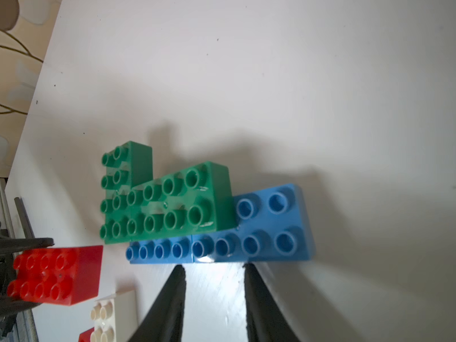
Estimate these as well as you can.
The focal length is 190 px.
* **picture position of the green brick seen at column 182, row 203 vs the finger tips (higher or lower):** higher
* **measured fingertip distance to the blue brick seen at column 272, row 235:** 39mm
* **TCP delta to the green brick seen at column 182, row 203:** 13mm to the left, then 31mm up, then 16mm forward
